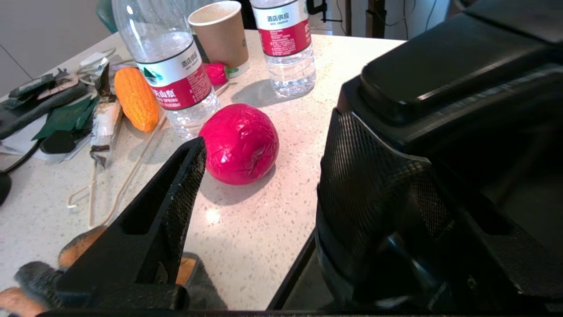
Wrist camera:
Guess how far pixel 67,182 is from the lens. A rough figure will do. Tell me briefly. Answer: The depth of pixel 67,182 is 36 cm.
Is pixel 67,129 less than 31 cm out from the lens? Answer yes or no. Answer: no
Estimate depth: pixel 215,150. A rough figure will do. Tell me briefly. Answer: Relative to the camera, pixel 215,150 sits at a depth of 26 cm.
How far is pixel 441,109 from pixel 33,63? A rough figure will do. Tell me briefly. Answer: The distance separating pixel 441,109 and pixel 33,63 is roughly 189 cm.
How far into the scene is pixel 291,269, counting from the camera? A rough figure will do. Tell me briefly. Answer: From where the picture was taken, pixel 291,269 is about 22 cm away.
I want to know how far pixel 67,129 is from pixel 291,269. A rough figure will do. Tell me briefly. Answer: In the real scene, pixel 67,129 and pixel 291,269 are separated by 39 cm, point to point.
